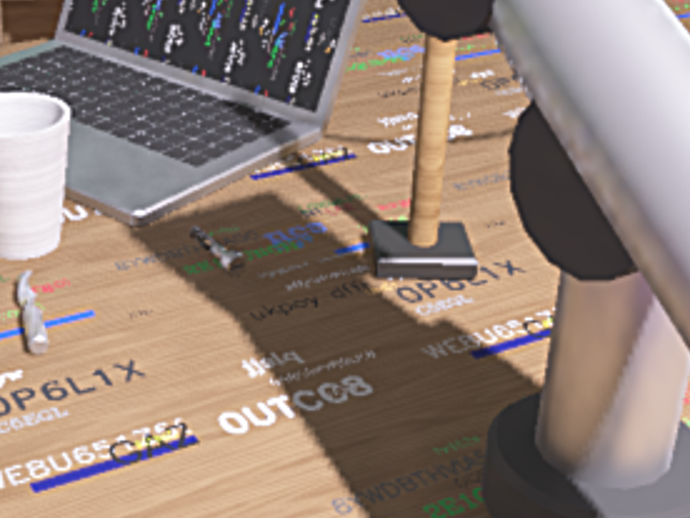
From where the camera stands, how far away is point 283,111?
103.6 centimetres

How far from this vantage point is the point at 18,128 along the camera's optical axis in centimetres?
85.0

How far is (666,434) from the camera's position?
602mm

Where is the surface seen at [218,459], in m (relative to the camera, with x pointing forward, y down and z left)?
(0.663, 0.102, 0.065)

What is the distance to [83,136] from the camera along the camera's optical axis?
3.221ft

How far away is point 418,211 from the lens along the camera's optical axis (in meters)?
0.84

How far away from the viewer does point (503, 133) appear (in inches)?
41.49

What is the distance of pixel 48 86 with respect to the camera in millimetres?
1066

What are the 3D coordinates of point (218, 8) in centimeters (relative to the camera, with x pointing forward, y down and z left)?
(107.4, -20.7, 10.5)

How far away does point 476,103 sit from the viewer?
1.11 m

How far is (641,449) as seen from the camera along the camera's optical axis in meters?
0.60
